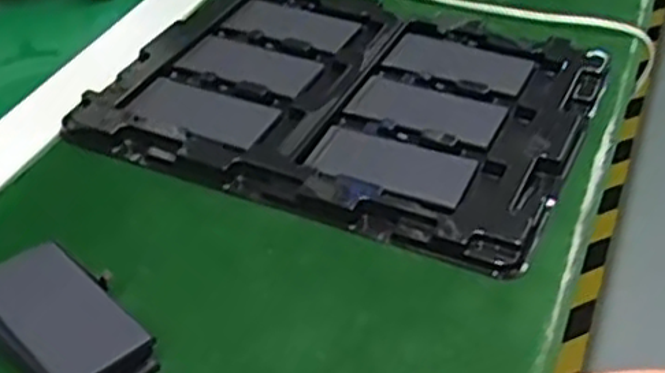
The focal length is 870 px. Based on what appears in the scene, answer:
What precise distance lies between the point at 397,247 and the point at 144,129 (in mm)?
174

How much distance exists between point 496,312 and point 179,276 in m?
0.153

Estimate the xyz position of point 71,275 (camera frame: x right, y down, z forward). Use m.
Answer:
(-0.120, 0.041, 0.391)

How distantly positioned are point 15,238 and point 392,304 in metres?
0.198

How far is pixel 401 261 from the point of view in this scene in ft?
1.429

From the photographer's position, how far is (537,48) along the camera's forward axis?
623 millimetres

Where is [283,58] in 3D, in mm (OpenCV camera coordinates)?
(-34, -89, 602)

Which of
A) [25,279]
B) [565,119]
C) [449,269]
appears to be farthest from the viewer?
[565,119]

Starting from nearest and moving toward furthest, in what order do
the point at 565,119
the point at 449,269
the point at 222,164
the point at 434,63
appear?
1. the point at 449,269
2. the point at 222,164
3. the point at 565,119
4. the point at 434,63

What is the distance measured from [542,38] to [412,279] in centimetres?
28.6

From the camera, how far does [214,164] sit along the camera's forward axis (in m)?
0.487

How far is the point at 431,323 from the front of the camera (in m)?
0.402

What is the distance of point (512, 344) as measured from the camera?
39.3cm

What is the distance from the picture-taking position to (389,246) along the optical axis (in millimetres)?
444

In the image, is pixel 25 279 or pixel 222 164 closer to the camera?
pixel 25 279

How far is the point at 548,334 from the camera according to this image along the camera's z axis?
396 millimetres

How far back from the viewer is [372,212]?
458 mm

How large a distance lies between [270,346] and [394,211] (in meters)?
0.111

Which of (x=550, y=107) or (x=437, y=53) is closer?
(x=550, y=107)

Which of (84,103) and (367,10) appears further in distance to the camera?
(367,10)

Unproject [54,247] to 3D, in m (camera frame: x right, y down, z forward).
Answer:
(-0.133, 0.029, 0.406)

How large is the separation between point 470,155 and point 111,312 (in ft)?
0.757

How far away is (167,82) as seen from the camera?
558 millimetres
